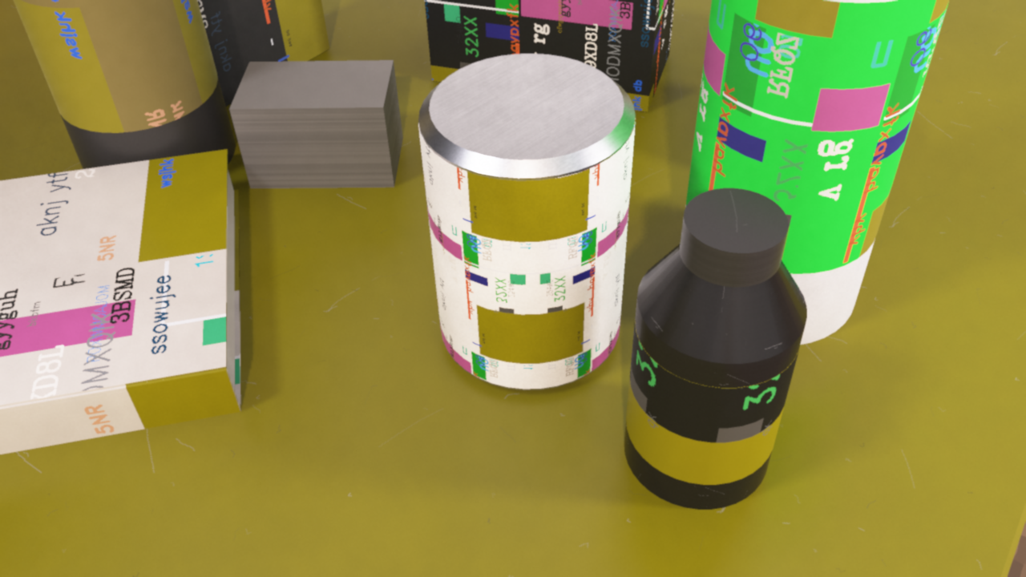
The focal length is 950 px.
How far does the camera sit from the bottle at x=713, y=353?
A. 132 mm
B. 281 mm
B. 281 mm
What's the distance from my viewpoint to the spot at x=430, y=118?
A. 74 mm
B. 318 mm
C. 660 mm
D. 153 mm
B. 318 mm
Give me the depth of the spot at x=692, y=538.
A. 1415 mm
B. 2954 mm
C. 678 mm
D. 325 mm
D. 325 mm
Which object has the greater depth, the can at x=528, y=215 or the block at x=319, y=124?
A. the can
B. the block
B. the block
